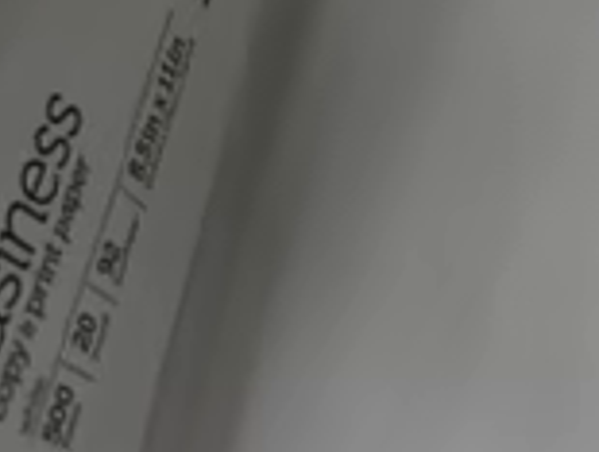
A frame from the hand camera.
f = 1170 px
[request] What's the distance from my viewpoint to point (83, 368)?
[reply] approx. 6.0 in
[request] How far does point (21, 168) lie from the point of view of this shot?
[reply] approx. 5.7 in
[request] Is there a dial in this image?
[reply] nope
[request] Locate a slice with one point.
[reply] I can't answer that: there isn't a slice in the photo.
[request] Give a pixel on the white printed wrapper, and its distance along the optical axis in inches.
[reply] (44, 214), 5.7 in
